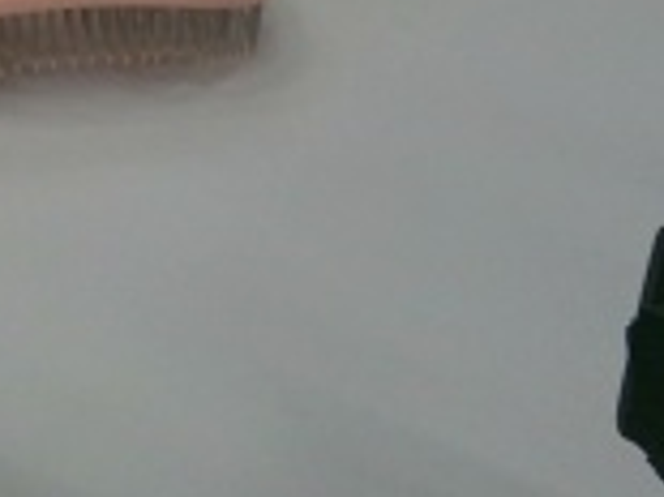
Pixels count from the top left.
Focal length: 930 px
I want to know how far the spot at pixel (267, 156) is from the camera. Measure in centimetres. Leave out the unit. -> 24.2
How much distance separates the camera from the spot at pixel (276, 400)? Measure in centimetres. Leave out the unit. -> 19.0
Tell me the depth offset from the spot at pixel (6, 344) to the spot at pixel (160, 164). Measure in centimetres. Leave out the unit. -> 4.7
Work out how far the spot at pixel (559, 207) is from the spot at pixel (524, 62). Measure in centimetres. Leave out the unit. -> 6.2
What is the true 3D distance from the spot at pixel (276, 400) to the spot at pixel (6, 344)? Measure in centimetres. Leave out the unit. -> 5.7
Say whether the spot at pixel (524, 62) is located less than 45 cm from the camera that shot this. True or false? -> True
What distance is there between the spot at pixel (400, 152) and the spot at pixel (160, 164)? Measure in centimetres. Leave out the unit. -> 6.3
